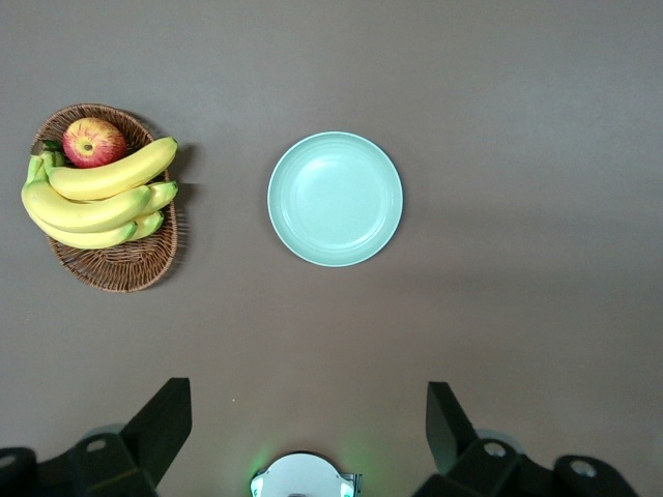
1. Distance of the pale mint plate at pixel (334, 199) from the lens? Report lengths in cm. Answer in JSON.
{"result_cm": 61.0}
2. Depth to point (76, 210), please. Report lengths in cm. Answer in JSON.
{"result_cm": 52.4}
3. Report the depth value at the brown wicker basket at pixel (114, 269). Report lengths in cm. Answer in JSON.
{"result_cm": 63.6}
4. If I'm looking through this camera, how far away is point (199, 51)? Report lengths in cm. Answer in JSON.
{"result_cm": 56.8}
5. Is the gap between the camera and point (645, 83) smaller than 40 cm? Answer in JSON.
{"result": false}
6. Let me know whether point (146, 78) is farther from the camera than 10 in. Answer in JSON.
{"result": true}
